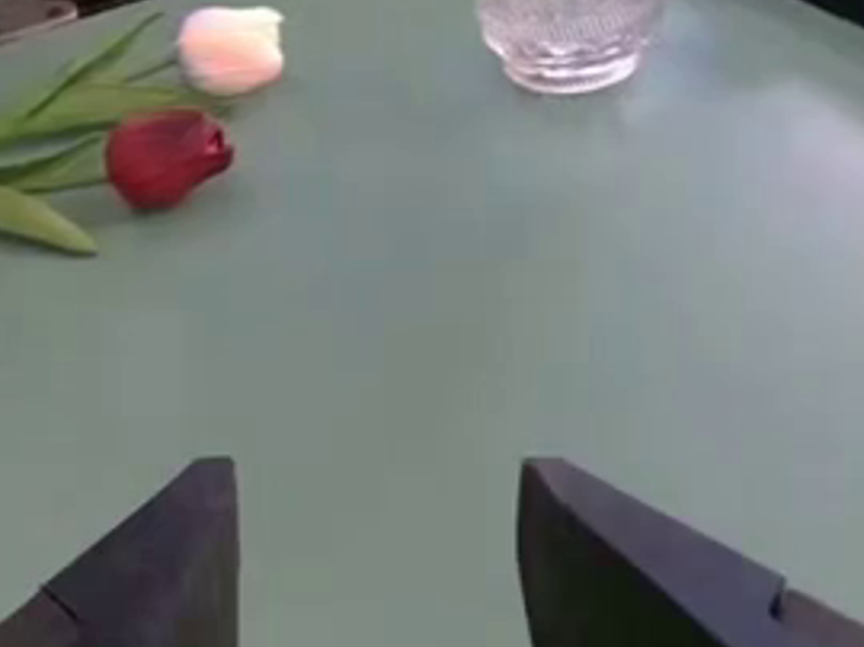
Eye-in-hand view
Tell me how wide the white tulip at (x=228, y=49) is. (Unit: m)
0.044 metres.
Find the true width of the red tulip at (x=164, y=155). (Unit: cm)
4.5 centimetres.
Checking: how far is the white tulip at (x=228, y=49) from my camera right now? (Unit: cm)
43.1 centimetres.
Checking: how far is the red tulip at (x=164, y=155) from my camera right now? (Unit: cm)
37.5 centimetres.
